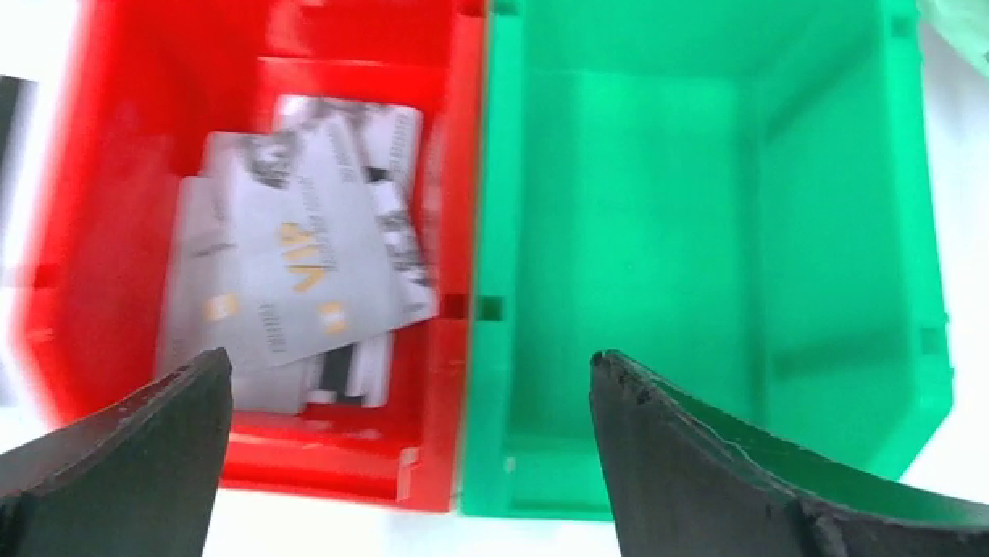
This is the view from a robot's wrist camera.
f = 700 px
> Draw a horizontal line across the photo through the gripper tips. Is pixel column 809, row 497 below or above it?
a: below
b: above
a
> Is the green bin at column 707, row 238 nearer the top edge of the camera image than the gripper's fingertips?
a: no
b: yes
b
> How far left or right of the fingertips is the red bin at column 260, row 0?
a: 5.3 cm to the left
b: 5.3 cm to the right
a
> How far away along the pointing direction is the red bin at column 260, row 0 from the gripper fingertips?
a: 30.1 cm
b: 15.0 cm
b
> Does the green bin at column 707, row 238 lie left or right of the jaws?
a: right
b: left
a
